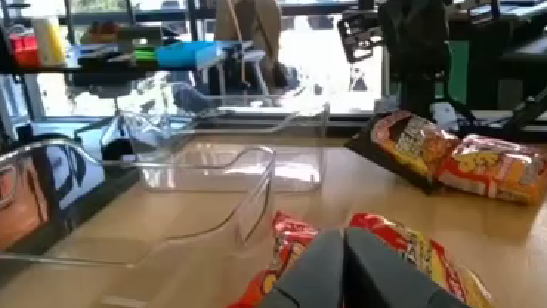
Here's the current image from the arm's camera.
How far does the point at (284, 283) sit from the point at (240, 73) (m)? Estimated: 2.581 metres.
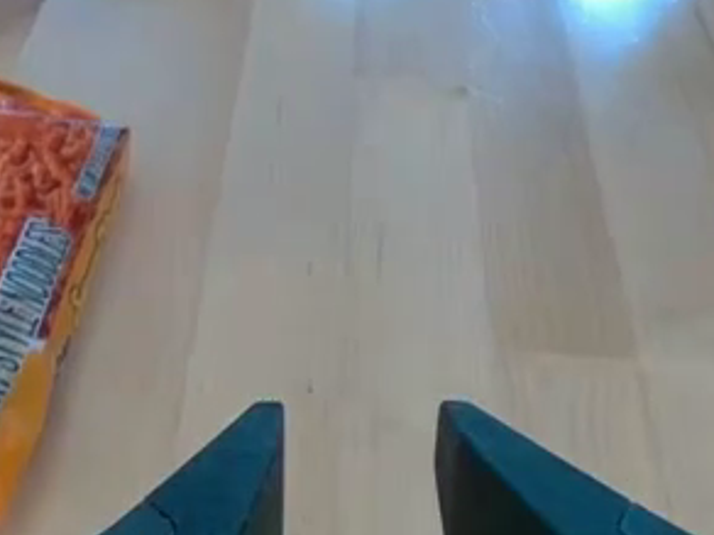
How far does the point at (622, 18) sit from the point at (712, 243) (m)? Estimated: 0.137 metres.
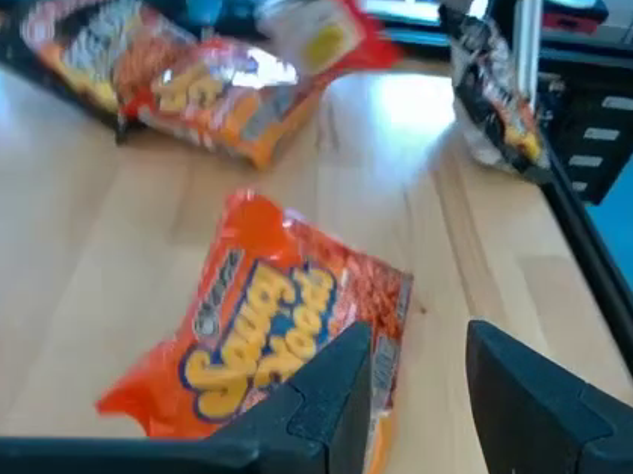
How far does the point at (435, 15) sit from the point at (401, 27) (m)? Estimated: 0.053 metres.
